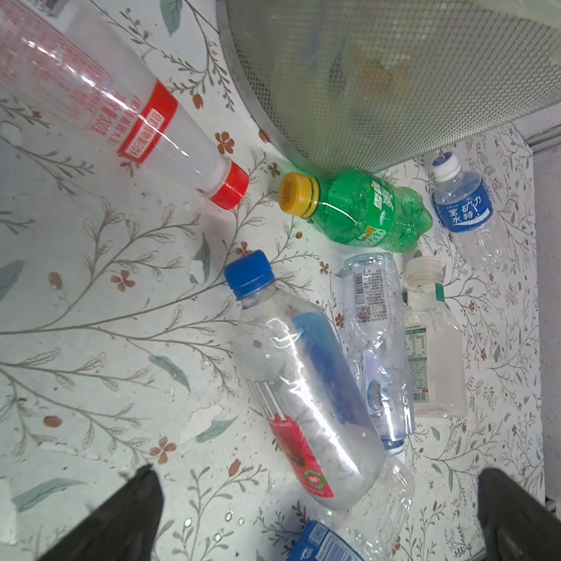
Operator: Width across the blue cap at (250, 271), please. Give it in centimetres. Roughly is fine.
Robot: 3 cm
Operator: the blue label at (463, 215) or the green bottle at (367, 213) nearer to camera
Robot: The green bottle
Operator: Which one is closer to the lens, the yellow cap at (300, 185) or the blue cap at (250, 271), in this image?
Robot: The blue cap
